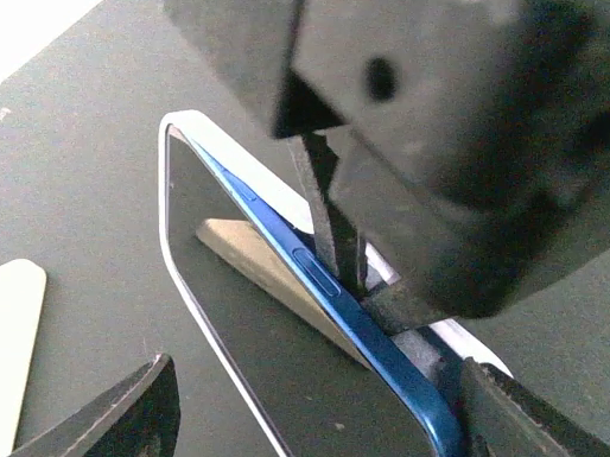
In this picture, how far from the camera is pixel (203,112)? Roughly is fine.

Its depth is about 29 centimeters.

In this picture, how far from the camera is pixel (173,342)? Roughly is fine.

Its depth is about 20 centimeters.

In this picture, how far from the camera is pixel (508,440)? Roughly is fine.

Its depth is about 7 centimeters.

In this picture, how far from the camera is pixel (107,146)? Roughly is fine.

Its depth is about 31 centimeters.

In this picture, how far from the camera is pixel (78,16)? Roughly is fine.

Its depth is about 49 centimeters.

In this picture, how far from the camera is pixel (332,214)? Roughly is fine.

Its depth is about 10 centimeters.

